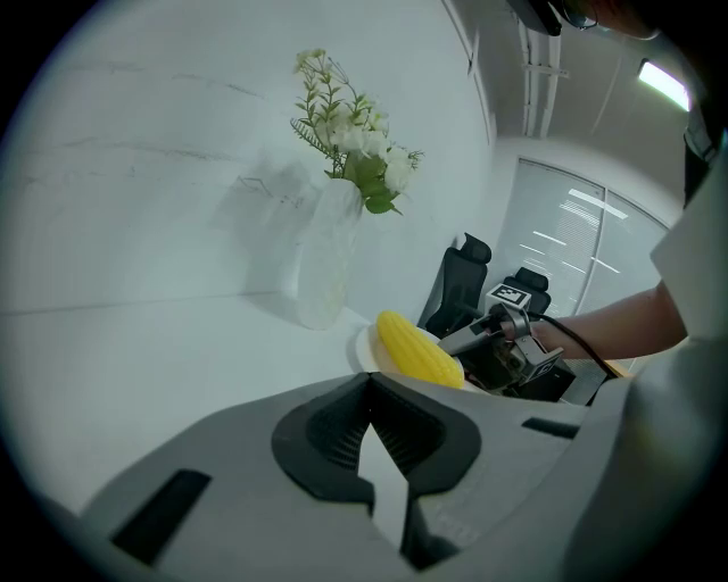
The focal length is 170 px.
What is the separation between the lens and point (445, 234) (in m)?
0.968

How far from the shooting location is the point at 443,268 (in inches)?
48.21

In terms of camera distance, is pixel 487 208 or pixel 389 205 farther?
pixel 487 208

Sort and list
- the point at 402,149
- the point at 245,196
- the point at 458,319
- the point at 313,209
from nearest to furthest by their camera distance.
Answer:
1. the point at 402,149
2. the point at 245,196
3. the point at 313,209
4. the point at 458,319

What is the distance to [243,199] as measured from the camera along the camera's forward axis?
214 millimetres

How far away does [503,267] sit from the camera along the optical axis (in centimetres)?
171.8

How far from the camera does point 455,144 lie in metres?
0.640

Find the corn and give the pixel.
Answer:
(418,351)

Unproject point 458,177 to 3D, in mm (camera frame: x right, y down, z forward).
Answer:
(540, -649, 809)

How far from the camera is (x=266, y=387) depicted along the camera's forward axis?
0.141 meters

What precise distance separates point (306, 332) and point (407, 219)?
1.724 ft

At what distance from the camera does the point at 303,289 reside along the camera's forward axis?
0.226 metres

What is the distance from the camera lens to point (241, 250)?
24.3cm

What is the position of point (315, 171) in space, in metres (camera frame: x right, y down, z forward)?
(-0.092, -0.223, 0.276)

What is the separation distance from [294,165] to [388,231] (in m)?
0.343

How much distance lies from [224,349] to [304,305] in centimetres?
11.5

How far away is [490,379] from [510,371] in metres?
0.032
